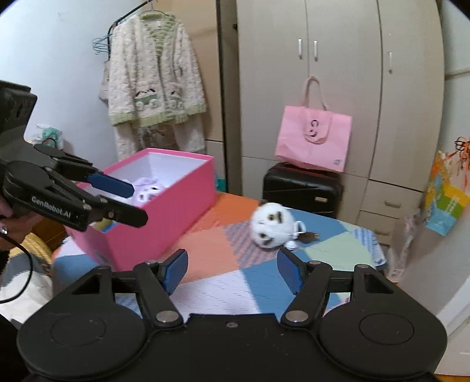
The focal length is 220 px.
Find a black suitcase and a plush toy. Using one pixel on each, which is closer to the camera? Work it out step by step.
Black suitcase: at (315, 191), depth ≈ 88.2 cm
Plush toy: at (273, 226), depth ≈ 34.4 cm
Depths: 34.4 < 88.2
Answer: plush toy
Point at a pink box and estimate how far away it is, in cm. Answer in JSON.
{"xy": [149, 239], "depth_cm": 32.7}
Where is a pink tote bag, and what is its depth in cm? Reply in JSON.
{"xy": [314, 138], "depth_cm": 88.2}
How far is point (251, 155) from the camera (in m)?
1.19
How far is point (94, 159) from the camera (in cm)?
139.1
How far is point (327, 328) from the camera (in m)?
0.05
